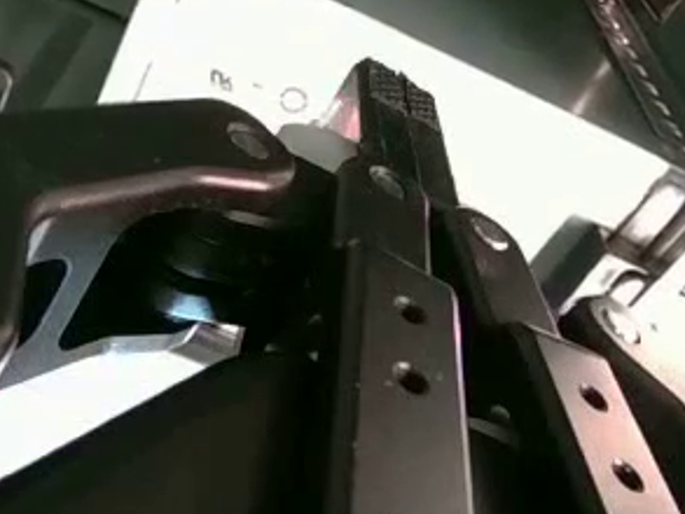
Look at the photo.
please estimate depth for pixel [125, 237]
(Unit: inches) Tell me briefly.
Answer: I'd say 4.2 inches.
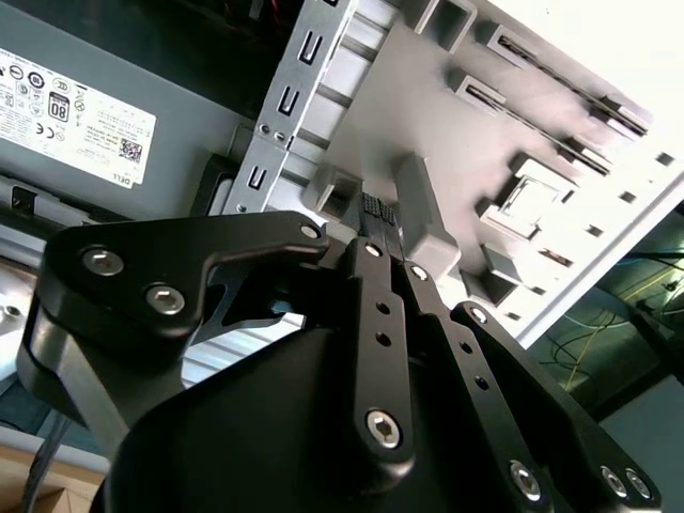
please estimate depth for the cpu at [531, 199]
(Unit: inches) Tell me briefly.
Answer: I'd say 14.1 inches.
